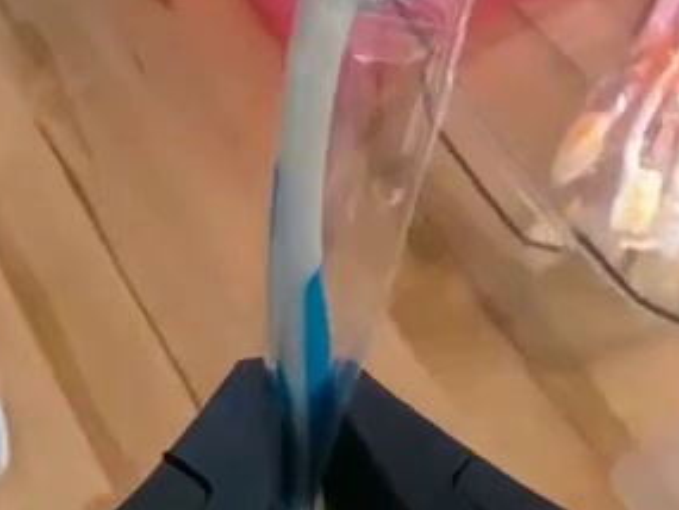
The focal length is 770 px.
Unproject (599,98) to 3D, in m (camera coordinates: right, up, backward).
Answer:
(0.107, 0.065, -0.341)

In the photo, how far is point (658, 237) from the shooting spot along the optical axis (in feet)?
1.002

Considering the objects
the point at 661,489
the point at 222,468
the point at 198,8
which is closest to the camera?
the point at 222,468

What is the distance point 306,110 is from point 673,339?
287 millimetres

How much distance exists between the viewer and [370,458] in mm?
78

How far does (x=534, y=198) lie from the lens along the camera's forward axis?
1.163ft

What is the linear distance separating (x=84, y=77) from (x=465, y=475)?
32.9 centimetres

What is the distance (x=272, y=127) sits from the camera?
0.356m

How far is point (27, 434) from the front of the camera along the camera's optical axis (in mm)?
295

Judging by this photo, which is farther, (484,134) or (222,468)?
(484,134)

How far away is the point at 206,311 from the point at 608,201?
0.164 m

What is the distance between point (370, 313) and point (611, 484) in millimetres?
113

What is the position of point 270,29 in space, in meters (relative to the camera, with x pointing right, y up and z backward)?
(-0.034, 0.108, -0.376)

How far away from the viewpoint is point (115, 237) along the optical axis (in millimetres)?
330

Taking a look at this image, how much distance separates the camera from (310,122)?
92 millimetres

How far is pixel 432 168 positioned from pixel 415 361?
8.9 cm

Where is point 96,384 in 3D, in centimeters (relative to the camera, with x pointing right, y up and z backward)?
(-9.9, -5.3, -30.5)

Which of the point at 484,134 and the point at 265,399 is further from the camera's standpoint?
the point at 484,134

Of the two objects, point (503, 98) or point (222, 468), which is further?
point (503, 98)

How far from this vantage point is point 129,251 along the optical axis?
328 millimetres

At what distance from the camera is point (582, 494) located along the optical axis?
0.311 metres

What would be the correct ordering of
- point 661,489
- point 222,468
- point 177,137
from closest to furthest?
point 222,468 → point 661,489 → point 177,137

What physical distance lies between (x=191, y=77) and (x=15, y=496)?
7.91 inches
